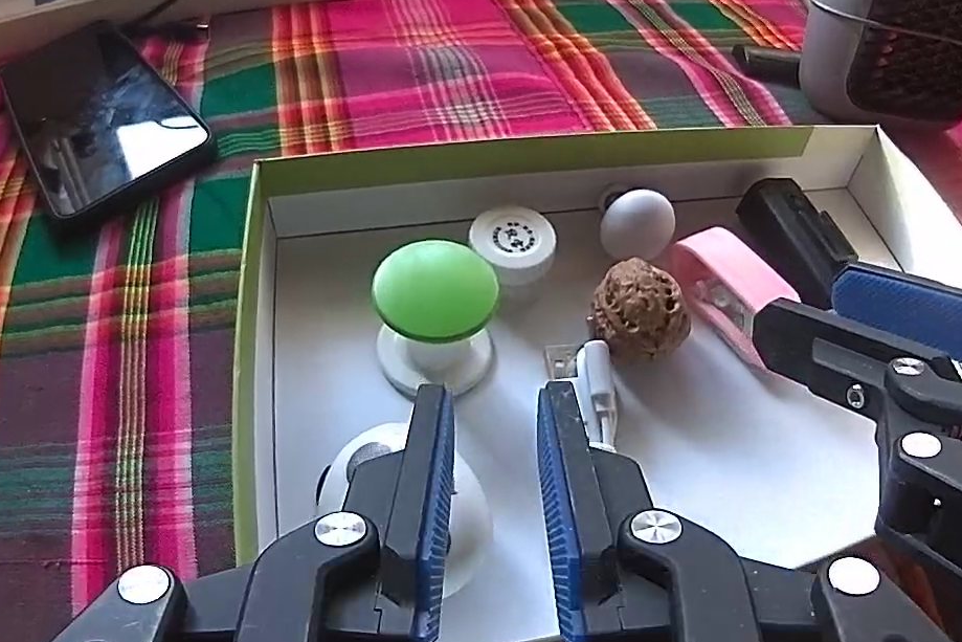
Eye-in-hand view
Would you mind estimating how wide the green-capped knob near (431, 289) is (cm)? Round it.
approximately 3 centimeters
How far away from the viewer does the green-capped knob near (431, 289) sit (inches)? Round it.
approximately 6 inches
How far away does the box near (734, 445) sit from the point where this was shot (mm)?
approximately 172 millimeters
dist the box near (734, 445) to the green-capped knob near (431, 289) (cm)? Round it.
approximately 10 centimeters
